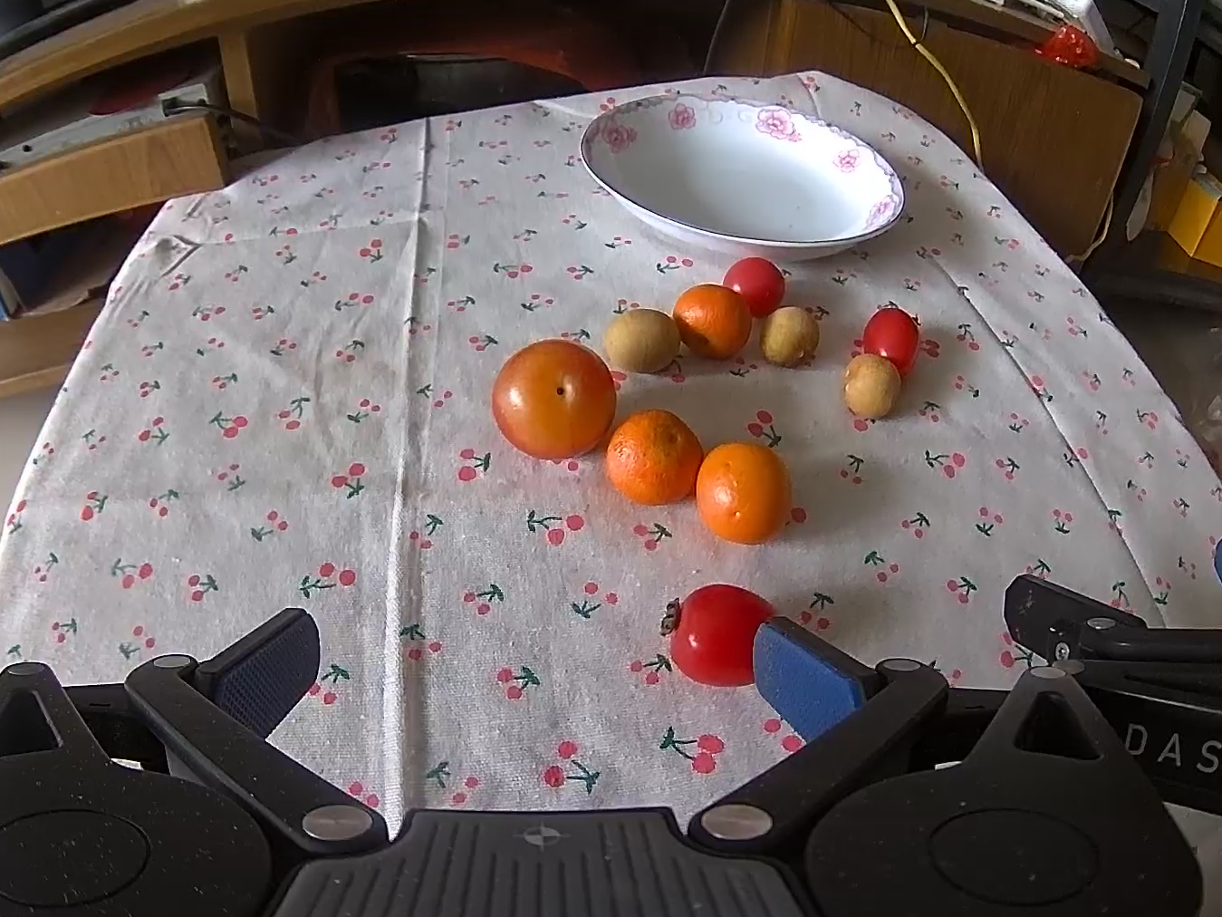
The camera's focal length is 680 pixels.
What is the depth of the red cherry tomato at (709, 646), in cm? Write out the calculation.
True span ≈ 2.8 cm
Endpoints: (698, 681), (729, 585)
Span in the image = √((729 − 698)² + (681 − 585)²) = 101 px
Distance = focal length × true span / span in the image = 680 × 2.8 / 101 = 18.9 cm
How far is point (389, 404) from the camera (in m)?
0.263
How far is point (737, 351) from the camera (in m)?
0.268
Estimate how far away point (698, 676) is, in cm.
17.7
